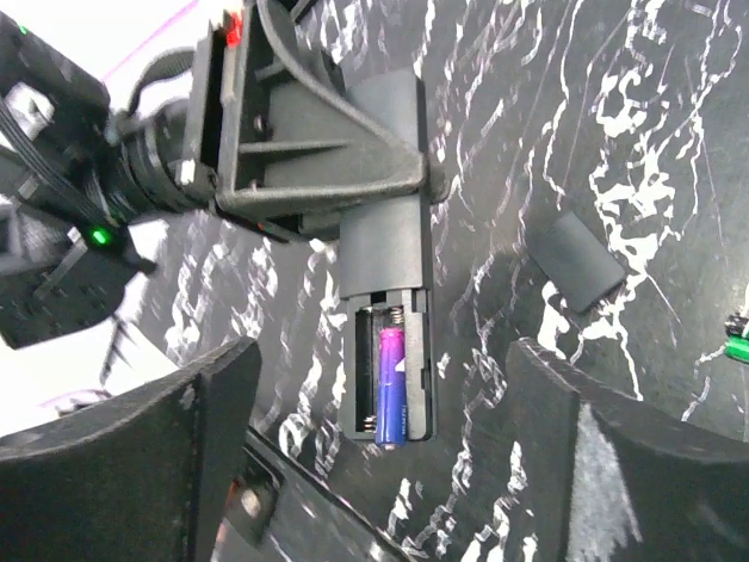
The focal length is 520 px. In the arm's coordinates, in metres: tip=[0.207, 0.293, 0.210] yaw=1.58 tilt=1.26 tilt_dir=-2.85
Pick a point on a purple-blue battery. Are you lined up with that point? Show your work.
Purple-blue battery: pixel (390, 409)
Going straight down, the gripper lands at: (615, 391)
Error right in the picture ≈ -0.021 m
Error up in the picture ≈ -0.015 m
Picture right, in the arm's axes = (cos(yaw), sin(yaw)) = (cos(1.58), sin(1.58)) = (-0.009, 1.000)
Picture up, in the arm's axes = (-sin(yaw), cos(yaw)) = (-1.000, -0.009)
Move = error right * picture right + error up * picture up = -0.021 * (-0.009, 1.000) + (-0.015) * (-1.000, -0.009) = (0.015, -0.021) m
Goal = tip + move = (0.207, 0.293) + (0.015, -0.021) = (0.222, 0.272) m
Length of the move = sqrt(0.015^2 + (-0.021)^2) = 0.026 m
Lined up (within 0.02 m)? 0.026 >= 0.02, so no
